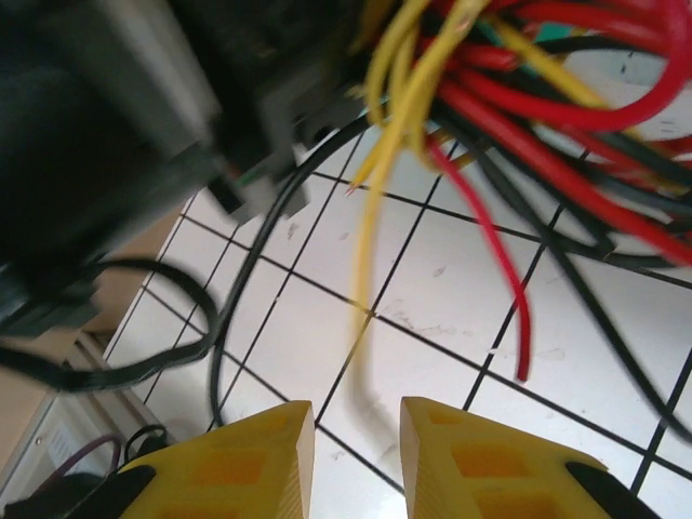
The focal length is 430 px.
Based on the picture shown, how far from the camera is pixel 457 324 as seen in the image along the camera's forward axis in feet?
1.027

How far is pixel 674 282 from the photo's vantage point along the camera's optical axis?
254mm

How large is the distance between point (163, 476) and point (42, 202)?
0.046 metres

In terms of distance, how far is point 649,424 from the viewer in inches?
9.42

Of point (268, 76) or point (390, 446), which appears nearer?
point (268, 76)

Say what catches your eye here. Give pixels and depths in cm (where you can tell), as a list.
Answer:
- dangling yellow strand [373,216]
- bench [454,270]: 32.7 cm

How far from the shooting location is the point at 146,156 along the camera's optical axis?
70mm

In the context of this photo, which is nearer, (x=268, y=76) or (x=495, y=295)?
(x=268, y=76)

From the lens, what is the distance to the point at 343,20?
0.066 m

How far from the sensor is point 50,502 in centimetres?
27.0

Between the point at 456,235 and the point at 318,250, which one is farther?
the point at 318,250

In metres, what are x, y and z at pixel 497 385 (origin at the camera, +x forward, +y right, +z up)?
(0.286, 0.102, -0.082)

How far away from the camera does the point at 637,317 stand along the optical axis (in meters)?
0.258

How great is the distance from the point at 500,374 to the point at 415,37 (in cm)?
25.7

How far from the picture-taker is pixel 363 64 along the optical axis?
0.276 ft

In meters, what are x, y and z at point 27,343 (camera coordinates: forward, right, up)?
(0.519, -0.391, -0.097)

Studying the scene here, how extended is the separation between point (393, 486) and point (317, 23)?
0.306 meters
